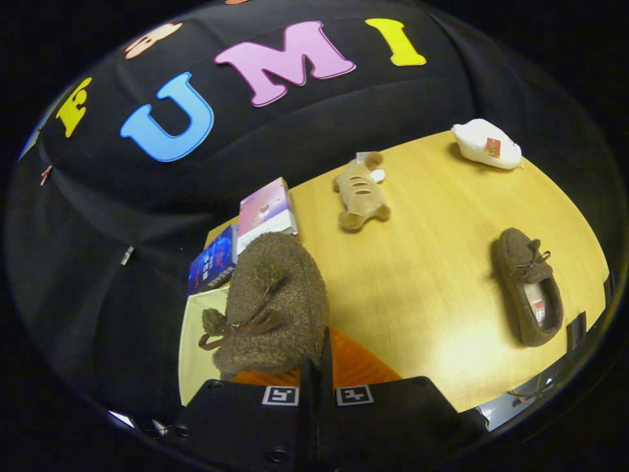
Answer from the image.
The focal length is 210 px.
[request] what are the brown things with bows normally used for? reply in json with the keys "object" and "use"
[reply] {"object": "slippers", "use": "worn on the feet to keep them warm and comfy, usually indoors"}
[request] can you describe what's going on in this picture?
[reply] a gripper is holding a fuzzy brown slipper with a bow above a light wooden table. a matching slipper, a tan plush toy, a white item with a red label and some boxes are on the table too. behind it is a black backdrop with colorful letters on it.
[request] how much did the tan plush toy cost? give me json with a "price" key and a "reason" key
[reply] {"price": null, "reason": "can't tell, the photo doesn't show what it cost"}
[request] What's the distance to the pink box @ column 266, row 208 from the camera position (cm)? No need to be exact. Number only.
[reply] 54
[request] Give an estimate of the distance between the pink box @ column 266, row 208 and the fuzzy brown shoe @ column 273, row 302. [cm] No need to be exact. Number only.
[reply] 45
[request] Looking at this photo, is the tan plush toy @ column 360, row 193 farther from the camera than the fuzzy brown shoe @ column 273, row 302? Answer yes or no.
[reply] Yes
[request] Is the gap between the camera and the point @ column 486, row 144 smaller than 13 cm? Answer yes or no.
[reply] No
